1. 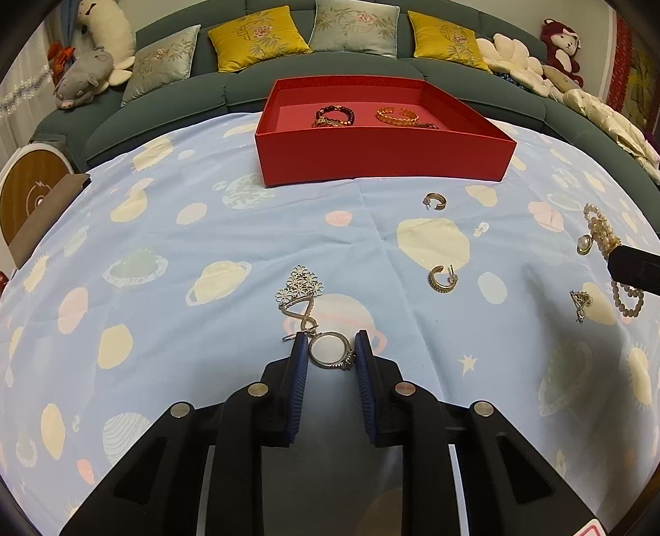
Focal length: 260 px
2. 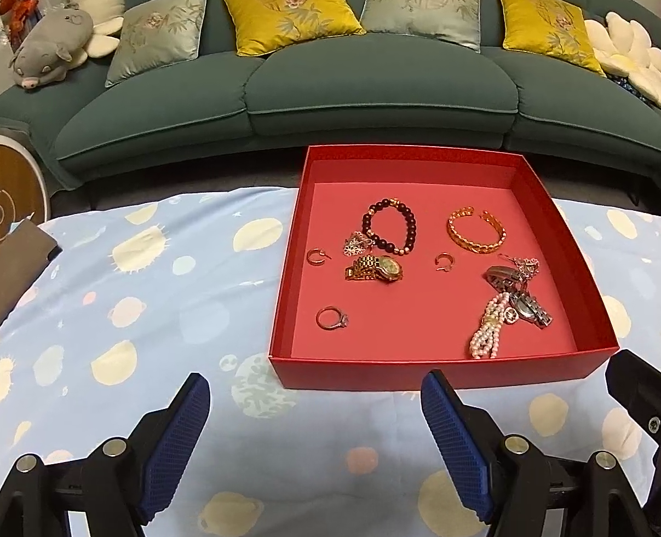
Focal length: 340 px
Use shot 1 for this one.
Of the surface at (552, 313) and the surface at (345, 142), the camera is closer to the surface at (552, 313).
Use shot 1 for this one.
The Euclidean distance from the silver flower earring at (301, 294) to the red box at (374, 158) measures 12.8 cm.
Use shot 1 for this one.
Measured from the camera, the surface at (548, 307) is 13.1 cm away.
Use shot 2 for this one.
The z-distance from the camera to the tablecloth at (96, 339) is 25.7 cm.
